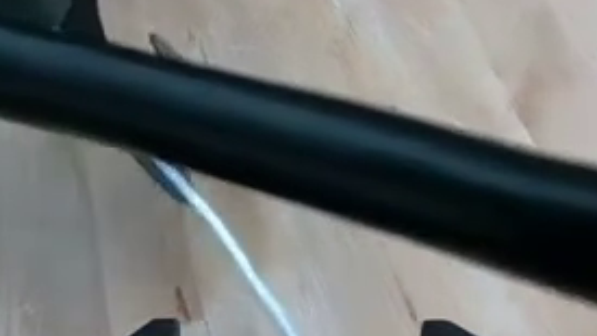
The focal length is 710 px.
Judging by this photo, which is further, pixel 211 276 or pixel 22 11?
pixel 211 276

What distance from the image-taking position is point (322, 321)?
0.31 meters

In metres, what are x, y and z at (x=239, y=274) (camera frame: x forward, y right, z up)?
(0.325, -0.028, -0.050)

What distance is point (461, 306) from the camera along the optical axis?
312mm

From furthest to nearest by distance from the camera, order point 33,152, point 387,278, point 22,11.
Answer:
point 33,152 → point 387,278 → point 22,11

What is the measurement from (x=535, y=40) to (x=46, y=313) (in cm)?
28.8

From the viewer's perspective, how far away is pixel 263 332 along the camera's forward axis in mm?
309

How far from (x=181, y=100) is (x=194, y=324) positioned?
0.27 meters

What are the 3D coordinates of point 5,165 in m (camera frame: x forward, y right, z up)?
(0.364, -0.157, 0.001)

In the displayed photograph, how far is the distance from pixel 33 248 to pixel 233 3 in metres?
0.18

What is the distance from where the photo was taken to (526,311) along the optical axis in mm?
309

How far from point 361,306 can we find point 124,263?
11.4 centimetres

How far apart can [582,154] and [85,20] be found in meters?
0.24

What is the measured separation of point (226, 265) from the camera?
327mm

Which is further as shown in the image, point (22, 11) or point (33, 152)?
point (33, 152)

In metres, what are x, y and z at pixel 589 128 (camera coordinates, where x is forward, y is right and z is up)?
(0.358, 0.141, 0.018)

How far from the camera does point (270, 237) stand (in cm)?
33.4

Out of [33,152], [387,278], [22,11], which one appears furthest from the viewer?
[33,152]

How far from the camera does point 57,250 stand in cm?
33.6

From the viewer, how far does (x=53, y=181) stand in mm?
358

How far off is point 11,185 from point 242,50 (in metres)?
0.14

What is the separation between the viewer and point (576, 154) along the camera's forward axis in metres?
0.35

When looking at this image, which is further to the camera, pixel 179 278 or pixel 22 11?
pixel 179 278
